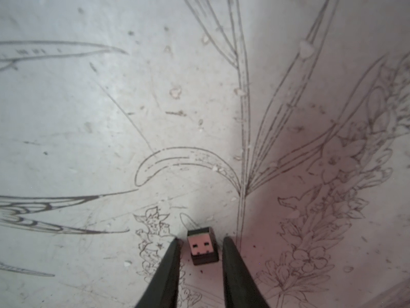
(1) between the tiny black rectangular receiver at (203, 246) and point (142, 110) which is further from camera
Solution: the tiny black rectangular receiver at (203, 246)
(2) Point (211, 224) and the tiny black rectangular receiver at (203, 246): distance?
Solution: 1.3cm
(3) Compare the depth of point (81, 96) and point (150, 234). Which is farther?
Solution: point (150, 234)
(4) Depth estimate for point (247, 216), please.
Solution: 8.9cm
